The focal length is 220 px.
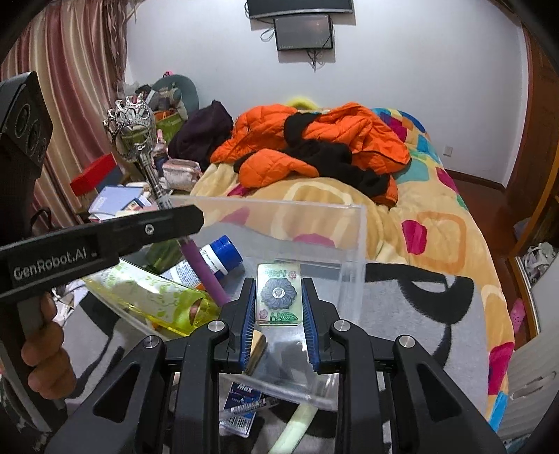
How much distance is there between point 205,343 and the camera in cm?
6.7

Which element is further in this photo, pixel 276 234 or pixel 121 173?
pixel 121 173

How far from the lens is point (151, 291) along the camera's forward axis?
0.516ft

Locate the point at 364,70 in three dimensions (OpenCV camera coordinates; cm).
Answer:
(64.9, -117.6, 114.2)

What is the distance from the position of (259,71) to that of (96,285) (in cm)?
174.5

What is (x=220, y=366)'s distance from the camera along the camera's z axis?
6.5 centimetres

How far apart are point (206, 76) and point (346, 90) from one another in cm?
113.4

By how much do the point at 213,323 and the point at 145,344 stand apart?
0.03m

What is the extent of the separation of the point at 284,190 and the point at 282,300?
0.38 meters

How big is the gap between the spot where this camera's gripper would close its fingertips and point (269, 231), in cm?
11.1

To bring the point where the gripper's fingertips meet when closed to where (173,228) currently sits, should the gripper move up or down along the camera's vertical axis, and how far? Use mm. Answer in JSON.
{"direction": "up", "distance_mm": 39}

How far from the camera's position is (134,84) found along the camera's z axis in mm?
1344

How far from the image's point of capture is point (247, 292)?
0.337 ft

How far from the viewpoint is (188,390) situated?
46 mm

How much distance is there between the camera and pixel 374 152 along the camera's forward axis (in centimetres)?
56.0

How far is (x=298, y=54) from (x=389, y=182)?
4.372 ft

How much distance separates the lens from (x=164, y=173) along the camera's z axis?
85.5 cm

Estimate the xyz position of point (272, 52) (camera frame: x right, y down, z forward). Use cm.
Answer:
(-1.7, -133.7, 119.2)

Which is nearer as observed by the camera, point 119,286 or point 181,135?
point 119,286

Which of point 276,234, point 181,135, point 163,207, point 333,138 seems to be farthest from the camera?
point 181,135

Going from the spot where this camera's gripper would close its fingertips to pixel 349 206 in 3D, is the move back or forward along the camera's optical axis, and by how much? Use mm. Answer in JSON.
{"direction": "forward", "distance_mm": 56}

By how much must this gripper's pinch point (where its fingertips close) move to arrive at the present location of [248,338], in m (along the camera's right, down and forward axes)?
(-0.012, 0.006, -0.051)

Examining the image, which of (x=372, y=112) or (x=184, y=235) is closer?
(x=184, y=235)

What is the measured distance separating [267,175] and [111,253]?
18.10 inches

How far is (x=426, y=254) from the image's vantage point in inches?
15.69

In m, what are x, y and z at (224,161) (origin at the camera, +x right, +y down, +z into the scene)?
(-0.181, -0.256, 0.737)

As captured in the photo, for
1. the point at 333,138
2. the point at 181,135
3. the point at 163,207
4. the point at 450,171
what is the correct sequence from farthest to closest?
1. the point at 450,171
2. the point at 181,135
3. the point at 333,138
4. the point at 163,207
